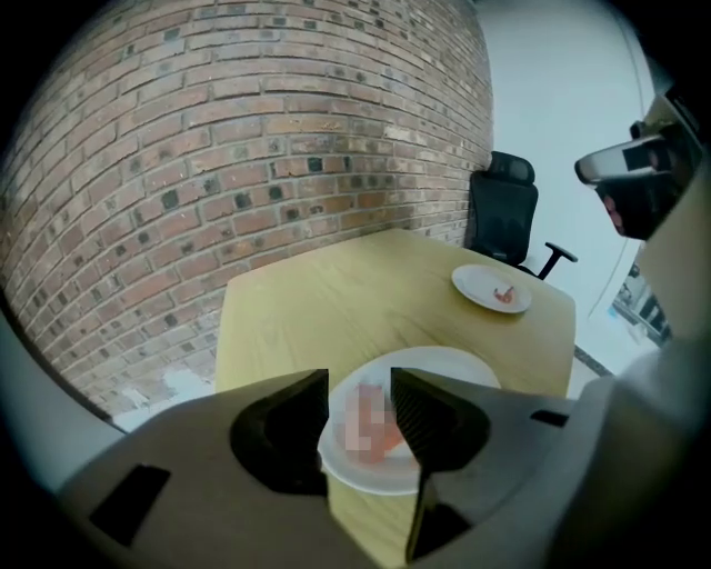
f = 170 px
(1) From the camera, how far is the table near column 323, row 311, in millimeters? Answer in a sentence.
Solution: The depth of the table near column 323, row 311 is 266 millimeters.
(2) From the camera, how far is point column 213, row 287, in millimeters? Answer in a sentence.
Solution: The depth of point column 213, row 287 is 387 millimeters.
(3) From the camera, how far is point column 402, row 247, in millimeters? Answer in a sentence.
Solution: The depth of point column 402, row 247 is 467 millimeters.
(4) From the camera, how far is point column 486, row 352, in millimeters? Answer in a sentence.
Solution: The depth of point column 486, row 352 is 171 millimeters.
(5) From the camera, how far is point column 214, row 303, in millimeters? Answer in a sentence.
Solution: The depth of point column 214, row 303 is 405 millimeters.
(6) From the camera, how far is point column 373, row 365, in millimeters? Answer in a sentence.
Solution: The depth of point column 373, row 365 is 167 millimeters.
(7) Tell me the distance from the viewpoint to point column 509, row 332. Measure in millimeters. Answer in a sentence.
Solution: Point column 509, row 332 has a depth from the camera of 187 millimeters.
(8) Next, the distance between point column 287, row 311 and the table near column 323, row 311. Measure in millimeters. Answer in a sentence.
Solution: The direct distance between point column 287, row 311 and the table near column 323, row 311 works out to 65 millimeters.
